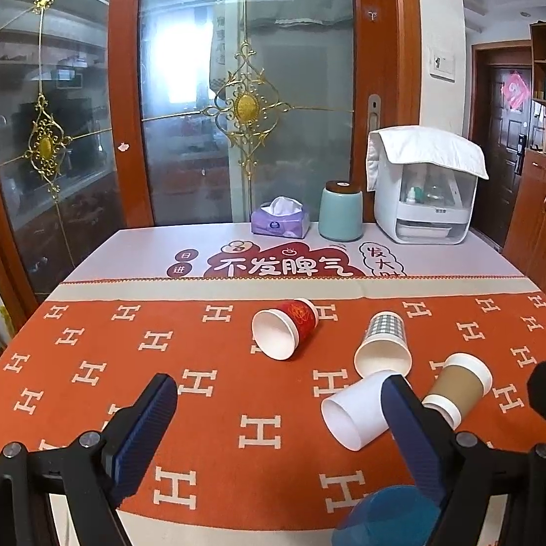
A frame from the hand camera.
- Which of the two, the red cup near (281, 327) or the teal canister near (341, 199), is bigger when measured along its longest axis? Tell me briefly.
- the teal canister
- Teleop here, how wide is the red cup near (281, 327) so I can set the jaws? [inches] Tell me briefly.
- 2.6 inches
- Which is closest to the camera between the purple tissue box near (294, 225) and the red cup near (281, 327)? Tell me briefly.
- The red cup, it seems.
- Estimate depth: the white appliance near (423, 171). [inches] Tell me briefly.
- Somewhere near 26.3 inches.
